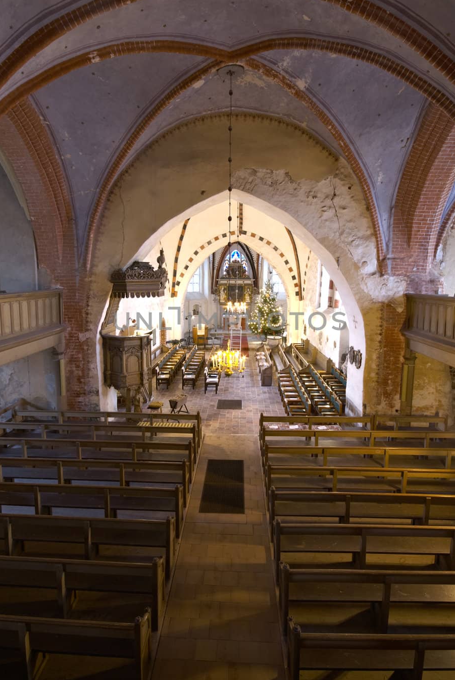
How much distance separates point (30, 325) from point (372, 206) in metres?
8.50

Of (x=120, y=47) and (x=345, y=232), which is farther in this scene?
(x=345, y=232)

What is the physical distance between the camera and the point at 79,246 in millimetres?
10444

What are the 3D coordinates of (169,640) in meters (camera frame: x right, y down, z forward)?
(-0.56, 2.93, 4.27)

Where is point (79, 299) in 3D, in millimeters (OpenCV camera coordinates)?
(-3798, -1048, 10701)

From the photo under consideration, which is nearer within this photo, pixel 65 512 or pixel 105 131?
pixel 65 512

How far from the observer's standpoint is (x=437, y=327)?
29.4 feet

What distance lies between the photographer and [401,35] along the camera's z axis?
18.2ft

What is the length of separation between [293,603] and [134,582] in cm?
165

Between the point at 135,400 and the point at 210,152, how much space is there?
725 centimetres

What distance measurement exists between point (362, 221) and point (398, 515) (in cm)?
728

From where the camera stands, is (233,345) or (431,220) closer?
(431,220)

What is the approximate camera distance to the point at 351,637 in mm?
3374

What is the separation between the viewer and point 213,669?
13.0ft

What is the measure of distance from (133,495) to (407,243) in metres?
8.43

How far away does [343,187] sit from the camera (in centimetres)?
1051

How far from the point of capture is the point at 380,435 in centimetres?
820

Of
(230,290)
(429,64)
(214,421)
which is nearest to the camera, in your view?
(429,64)

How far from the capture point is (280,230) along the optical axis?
67.8 ft

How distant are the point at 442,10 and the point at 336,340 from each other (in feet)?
41.5

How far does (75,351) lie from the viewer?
432 inches

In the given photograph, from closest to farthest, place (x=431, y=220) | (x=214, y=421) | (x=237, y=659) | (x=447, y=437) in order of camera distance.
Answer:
(x=237, y=659)
(x=447, y=437)
(x=431, y=220)
(x=214, y=421)

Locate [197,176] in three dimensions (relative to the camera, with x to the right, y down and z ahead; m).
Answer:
(-0.79, -4.28, 10.77)
